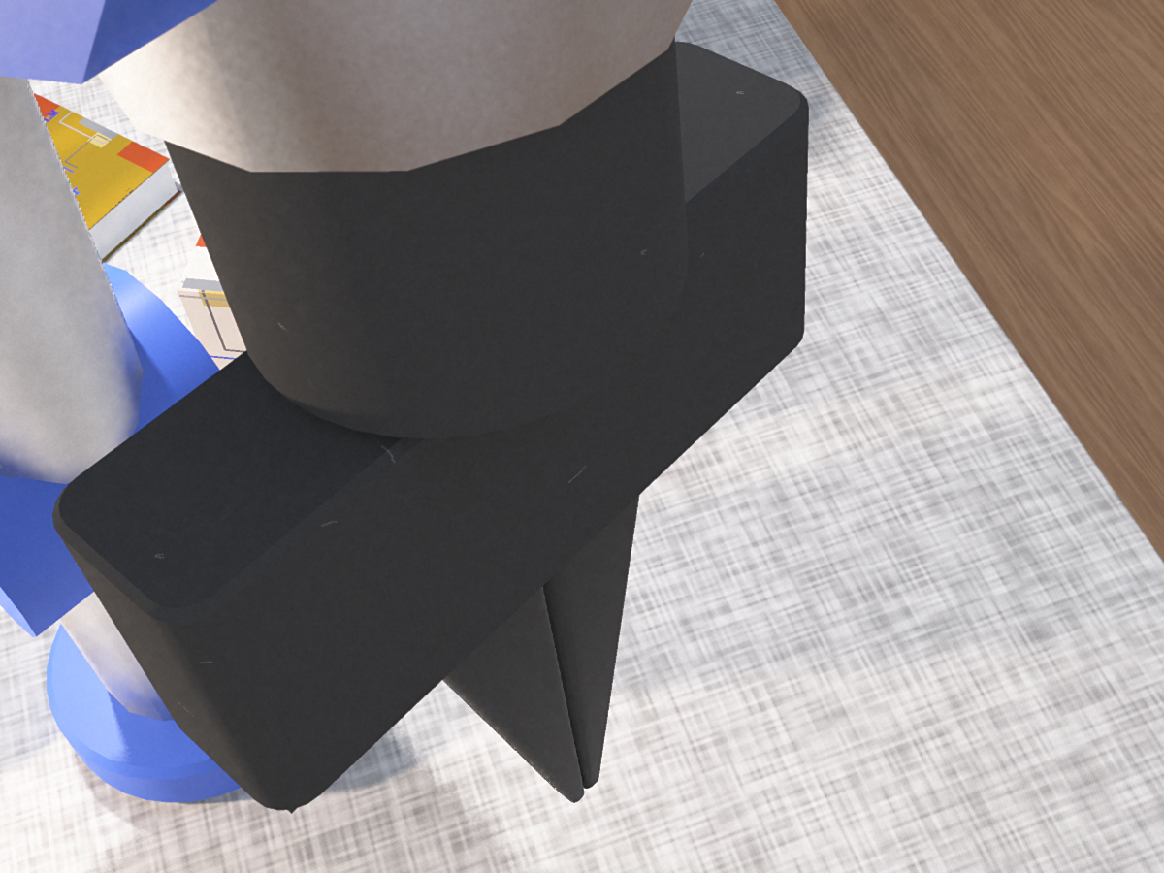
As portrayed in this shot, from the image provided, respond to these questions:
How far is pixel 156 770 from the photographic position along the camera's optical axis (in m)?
0.66

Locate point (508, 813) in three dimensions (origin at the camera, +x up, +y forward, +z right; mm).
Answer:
(-175, 677, -34)

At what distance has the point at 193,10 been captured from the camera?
0.13 m

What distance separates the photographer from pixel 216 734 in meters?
0.21

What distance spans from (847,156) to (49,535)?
22.76 inches

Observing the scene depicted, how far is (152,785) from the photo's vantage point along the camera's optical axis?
2.190 feet

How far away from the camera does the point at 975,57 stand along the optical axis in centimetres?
229.4

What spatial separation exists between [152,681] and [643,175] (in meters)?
0.11

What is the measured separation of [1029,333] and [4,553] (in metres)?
1.67

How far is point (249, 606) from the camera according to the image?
190mm

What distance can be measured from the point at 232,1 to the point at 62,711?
0.60 metres

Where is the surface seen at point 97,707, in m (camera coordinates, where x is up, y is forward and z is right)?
(-0.126, 0.680, -0.226)

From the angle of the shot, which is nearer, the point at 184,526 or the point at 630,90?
the point at 630,90

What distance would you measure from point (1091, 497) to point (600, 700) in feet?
1.70

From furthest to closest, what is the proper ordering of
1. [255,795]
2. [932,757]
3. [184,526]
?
[932,757] → [255,795] → [184,526]

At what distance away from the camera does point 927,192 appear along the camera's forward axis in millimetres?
2126

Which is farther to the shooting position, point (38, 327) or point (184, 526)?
point (38, 327)

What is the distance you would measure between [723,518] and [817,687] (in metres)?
0.11

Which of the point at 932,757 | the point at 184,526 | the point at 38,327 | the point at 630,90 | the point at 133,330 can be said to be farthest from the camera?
the point at 932,757

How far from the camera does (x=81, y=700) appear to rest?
0.68m

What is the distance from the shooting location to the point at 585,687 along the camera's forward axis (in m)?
0.31

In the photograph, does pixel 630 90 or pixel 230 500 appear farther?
pixel 230 500

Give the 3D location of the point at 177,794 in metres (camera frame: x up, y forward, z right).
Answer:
(-0.166, 0.677, -0.187)
